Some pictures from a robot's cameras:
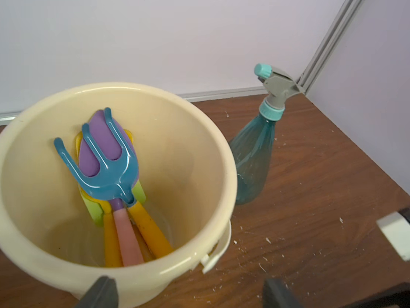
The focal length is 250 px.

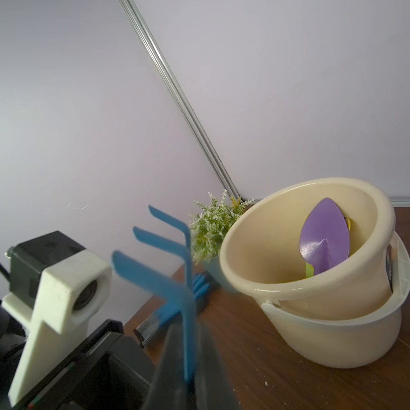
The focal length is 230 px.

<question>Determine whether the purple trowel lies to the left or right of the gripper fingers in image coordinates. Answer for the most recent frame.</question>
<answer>right</answer>
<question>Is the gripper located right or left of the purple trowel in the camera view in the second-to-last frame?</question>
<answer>right</answer>
